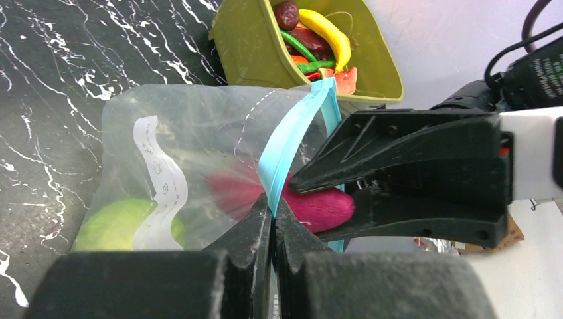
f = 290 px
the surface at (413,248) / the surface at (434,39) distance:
50.8cm
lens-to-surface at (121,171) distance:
23.9cm
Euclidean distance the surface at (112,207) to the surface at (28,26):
28.3cm
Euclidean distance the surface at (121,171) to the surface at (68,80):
20.1cm
